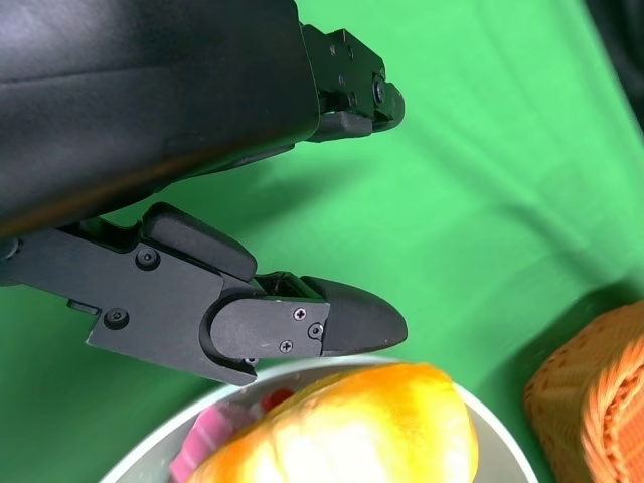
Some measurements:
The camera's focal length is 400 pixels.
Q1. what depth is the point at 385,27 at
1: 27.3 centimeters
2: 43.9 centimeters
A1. 1

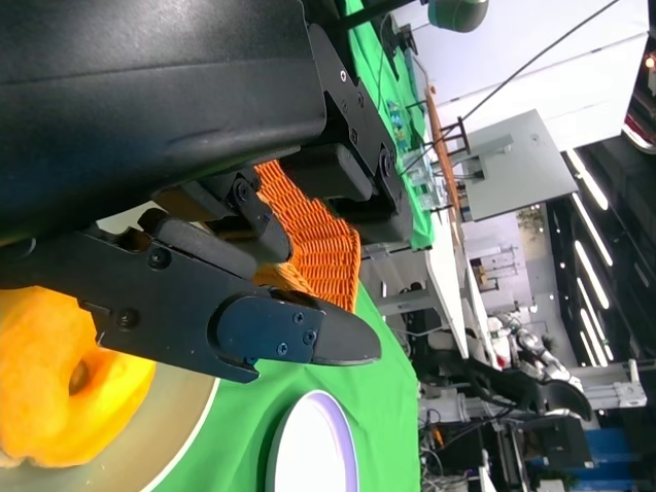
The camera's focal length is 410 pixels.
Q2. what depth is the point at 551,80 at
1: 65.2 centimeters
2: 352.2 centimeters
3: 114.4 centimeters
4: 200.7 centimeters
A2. 4

